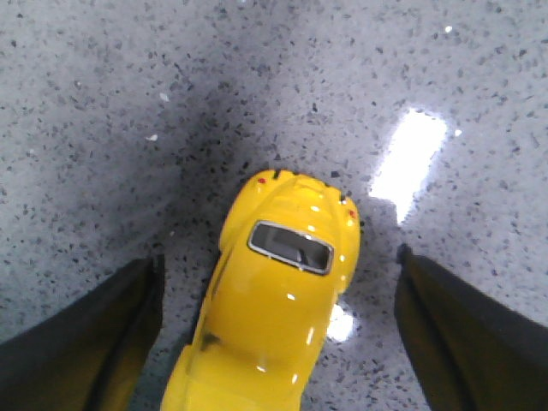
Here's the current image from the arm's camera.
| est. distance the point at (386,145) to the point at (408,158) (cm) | 0.9 |
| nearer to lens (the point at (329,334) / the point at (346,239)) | point at (346,239) |
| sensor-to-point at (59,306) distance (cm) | 16.9 |
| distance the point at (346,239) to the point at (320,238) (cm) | 1.2 |
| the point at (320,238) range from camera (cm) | 13.1 |
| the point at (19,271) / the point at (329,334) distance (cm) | 12.6 |
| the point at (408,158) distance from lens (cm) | 15.5 |
